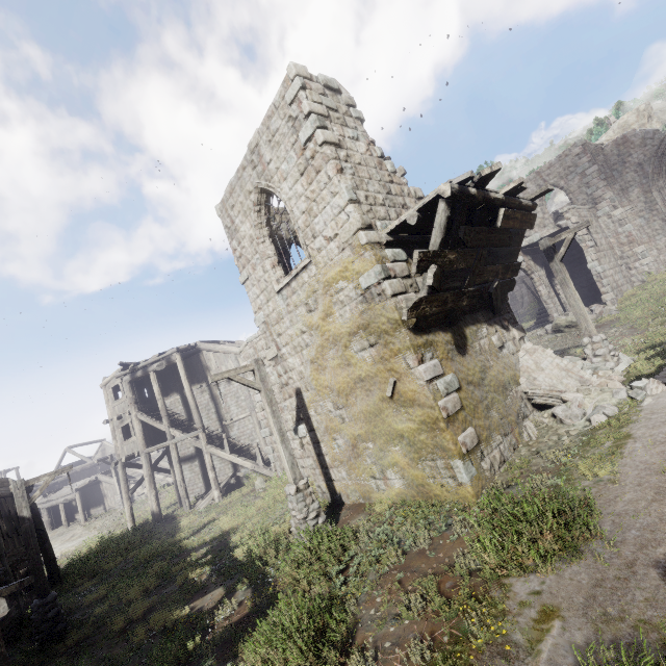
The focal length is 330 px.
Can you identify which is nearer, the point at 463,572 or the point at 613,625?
the point at 613,625

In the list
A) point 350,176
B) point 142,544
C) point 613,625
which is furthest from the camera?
point 142,544

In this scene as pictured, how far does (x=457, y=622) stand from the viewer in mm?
4441

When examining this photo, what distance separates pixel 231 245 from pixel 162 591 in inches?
459

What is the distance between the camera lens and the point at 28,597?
12.8 metres

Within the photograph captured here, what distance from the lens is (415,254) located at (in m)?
6.74

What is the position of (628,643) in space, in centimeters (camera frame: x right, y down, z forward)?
(284, 299, 320)

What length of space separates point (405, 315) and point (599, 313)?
17417mm

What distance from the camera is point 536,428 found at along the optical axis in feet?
30.2

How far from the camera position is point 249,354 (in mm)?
15938

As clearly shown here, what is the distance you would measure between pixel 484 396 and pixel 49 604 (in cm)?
1396

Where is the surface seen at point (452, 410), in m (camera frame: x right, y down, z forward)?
(2.64, 1.72, 7.39)

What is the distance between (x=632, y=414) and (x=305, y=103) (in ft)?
34.3

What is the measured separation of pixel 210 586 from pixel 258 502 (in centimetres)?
604

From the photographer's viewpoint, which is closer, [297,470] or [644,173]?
[297,470]

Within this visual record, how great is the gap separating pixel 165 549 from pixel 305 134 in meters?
16.9

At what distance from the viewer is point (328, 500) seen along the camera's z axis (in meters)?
10.9

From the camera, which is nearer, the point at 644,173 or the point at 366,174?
the point at 366,174

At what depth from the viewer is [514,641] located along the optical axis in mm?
3766

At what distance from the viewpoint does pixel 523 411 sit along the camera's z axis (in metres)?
9.36

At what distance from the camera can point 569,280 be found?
36.4 feet

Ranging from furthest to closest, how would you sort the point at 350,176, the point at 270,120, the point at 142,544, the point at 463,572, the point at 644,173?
the point at 644,173 → the point at 142,544 → the point at 270,120 → the point at 350,176 → the point at 463,572

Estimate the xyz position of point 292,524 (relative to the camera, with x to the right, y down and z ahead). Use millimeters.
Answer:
(-1075, 5153, 8938)
